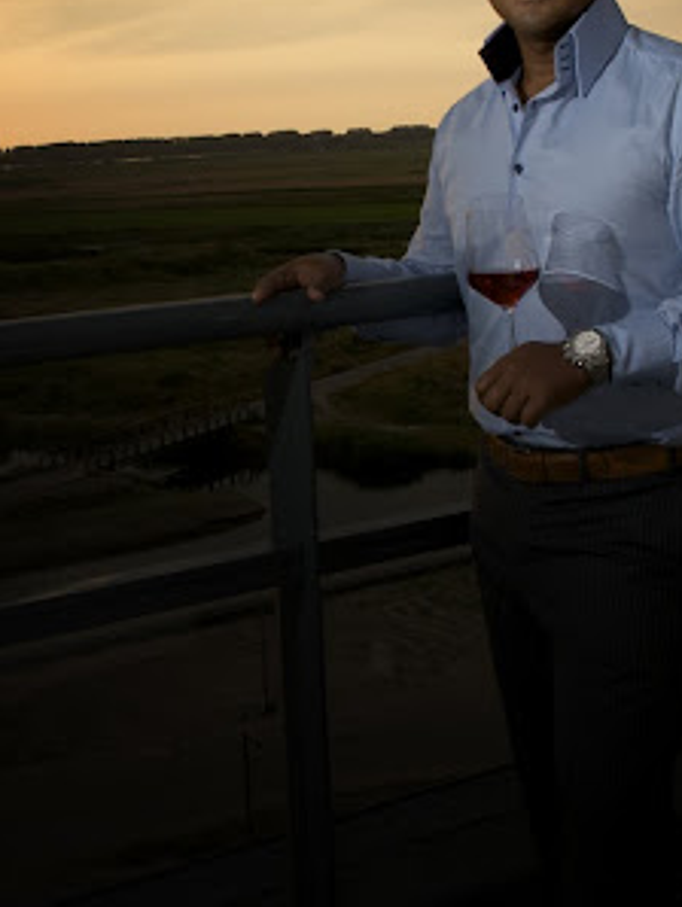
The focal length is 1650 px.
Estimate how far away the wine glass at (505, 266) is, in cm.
188.9
